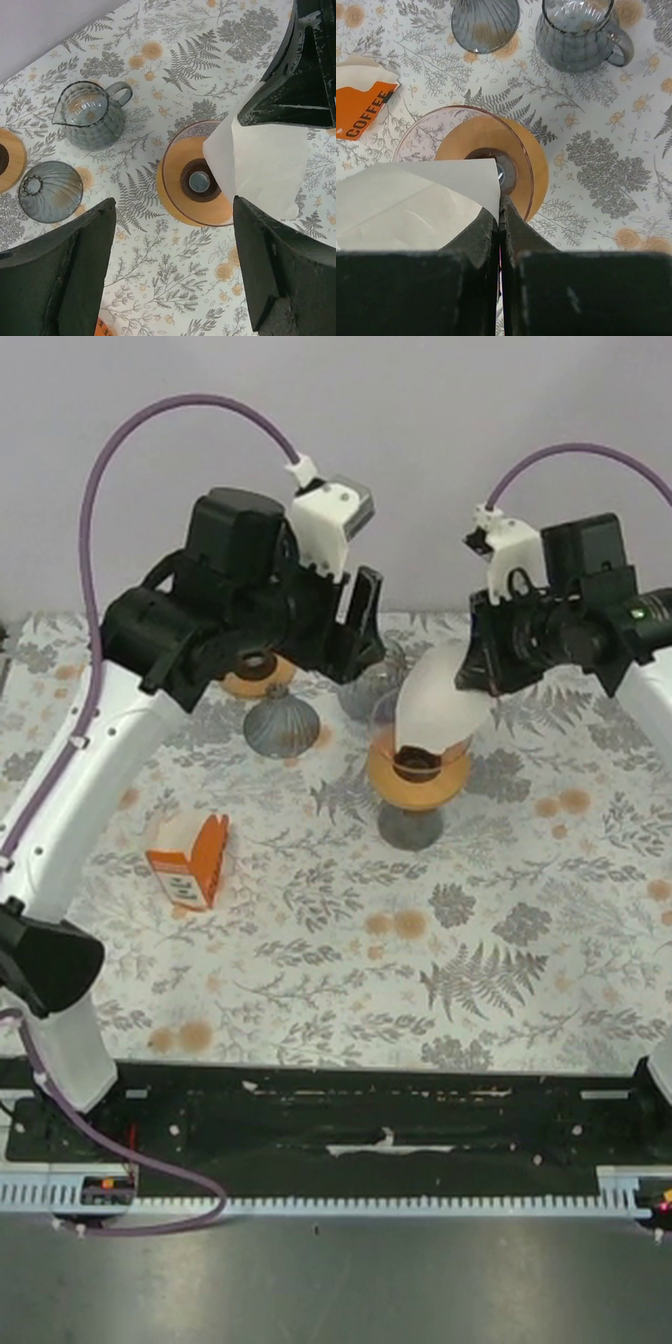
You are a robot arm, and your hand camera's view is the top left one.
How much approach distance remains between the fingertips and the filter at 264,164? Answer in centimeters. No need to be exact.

8 centimeters.

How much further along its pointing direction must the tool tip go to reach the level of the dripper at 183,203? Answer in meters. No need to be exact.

0.11 meters.

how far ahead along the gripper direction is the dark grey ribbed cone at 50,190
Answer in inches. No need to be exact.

8 inches.

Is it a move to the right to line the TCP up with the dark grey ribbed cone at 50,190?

No.

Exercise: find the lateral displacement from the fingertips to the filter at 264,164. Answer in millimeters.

78 millimeters right.

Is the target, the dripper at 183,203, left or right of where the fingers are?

Right.

